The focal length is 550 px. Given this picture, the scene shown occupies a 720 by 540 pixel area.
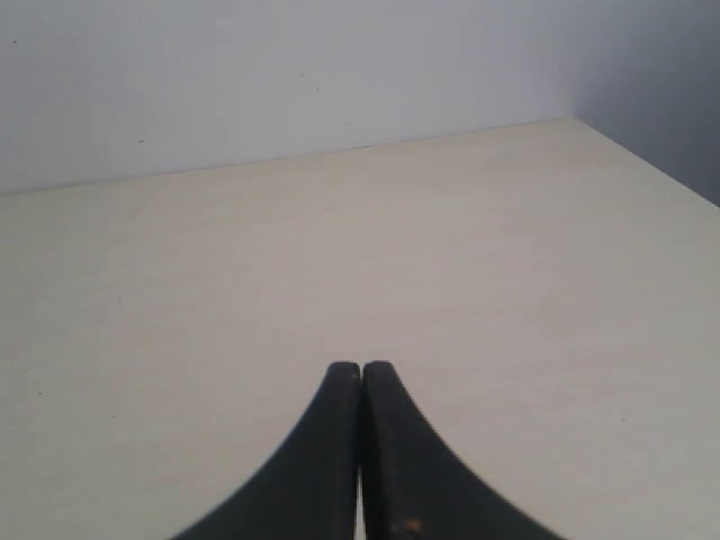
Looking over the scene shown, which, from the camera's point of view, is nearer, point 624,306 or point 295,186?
point 624,306

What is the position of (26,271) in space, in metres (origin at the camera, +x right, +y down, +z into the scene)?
(-0.300, 0.021, 0.506)

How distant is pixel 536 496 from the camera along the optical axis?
0.966 feet

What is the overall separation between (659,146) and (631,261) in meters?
0.416

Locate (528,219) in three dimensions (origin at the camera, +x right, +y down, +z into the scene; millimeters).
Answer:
(162, -28, 531)

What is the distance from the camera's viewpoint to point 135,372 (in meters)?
0.387

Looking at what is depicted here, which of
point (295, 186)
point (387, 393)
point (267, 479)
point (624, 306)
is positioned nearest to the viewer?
point (267, 479)

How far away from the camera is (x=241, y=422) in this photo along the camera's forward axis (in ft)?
1.137

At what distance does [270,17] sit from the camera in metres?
0.596

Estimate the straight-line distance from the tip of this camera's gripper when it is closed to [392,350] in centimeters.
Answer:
27.6

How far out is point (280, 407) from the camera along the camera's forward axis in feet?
1.163

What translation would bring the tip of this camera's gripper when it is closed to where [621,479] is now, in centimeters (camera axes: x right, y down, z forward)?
(14.2, 9.2, 18.0)

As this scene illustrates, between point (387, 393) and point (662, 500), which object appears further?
point (662, 500)

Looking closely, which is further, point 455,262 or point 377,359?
point 455,262

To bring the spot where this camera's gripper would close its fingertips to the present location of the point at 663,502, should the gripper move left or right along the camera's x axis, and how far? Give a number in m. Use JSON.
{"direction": "right", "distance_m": 0.158}

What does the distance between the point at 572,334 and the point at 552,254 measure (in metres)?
0.102

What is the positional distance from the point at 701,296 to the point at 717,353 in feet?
0.213

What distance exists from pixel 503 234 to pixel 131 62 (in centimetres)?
43.1

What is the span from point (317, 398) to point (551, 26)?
0.670 metres

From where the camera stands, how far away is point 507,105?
710mm

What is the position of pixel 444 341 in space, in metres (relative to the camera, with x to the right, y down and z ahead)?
(0.062, 0.066, 0.396)

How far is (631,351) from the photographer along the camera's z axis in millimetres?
380

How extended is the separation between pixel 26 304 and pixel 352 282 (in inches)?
10.59

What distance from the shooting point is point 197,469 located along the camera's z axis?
0.320 meters

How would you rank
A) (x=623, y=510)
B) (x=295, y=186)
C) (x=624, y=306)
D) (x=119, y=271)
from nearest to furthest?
1. (x=623, y=510)
2. (x=624, y=306)
3. (x=119, y=271)
4. (x=295, y=186)

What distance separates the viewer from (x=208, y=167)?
0.685 m

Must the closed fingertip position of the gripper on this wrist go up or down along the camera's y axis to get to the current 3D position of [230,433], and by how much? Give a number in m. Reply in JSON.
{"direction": "down", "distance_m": 0.081}
